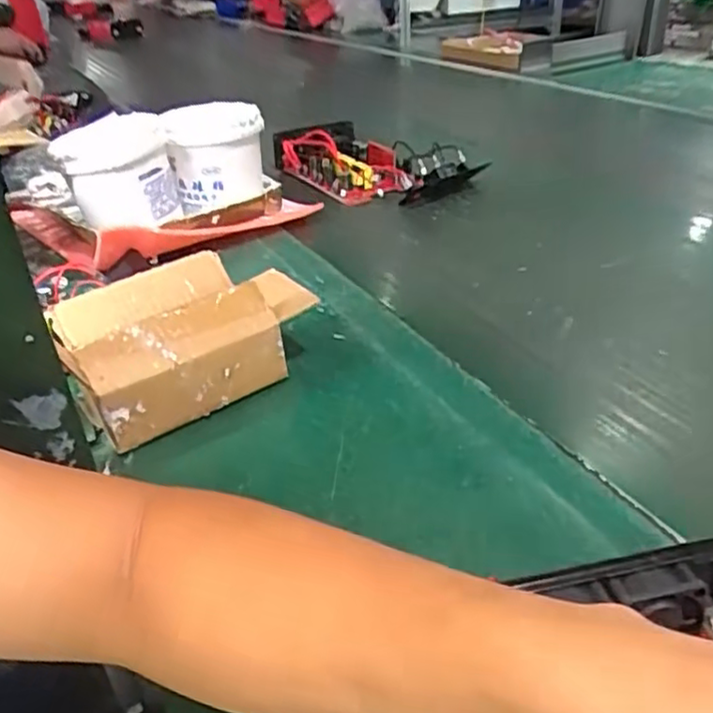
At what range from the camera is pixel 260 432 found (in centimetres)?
50.3

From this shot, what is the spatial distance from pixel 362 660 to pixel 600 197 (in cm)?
93.3

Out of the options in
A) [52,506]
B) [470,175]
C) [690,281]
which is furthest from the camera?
[470,175]

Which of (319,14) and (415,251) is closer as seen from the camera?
(415,251)

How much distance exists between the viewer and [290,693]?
0.262 meters

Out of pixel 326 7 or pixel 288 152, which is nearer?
pixel 288 152

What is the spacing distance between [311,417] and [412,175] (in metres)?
0.541

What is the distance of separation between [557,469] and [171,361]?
10.87 inches

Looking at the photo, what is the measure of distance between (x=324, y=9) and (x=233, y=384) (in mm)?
2219

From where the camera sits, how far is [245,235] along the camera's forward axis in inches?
30.61

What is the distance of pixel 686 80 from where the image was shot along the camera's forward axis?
61.08 inches

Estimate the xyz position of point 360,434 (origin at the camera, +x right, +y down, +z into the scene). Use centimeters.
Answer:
(0.3, 5.7, 49.2)

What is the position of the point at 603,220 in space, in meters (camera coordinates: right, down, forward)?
(0.369, -0.202, 1.014)

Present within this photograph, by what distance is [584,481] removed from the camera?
438 mm

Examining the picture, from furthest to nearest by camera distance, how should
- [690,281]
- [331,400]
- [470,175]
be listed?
[470,175] > [690,281] > [331,400]

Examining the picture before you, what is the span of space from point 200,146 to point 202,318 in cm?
33.2

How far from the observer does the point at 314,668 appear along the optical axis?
251mm

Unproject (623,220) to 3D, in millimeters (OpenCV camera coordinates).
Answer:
(397, -202, 1011)

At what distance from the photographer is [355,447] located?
48.2 centimetres

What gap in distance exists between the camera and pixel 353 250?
894mm

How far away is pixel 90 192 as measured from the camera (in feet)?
2.349

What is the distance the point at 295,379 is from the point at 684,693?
409 millimetres

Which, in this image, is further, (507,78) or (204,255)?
(507,78)
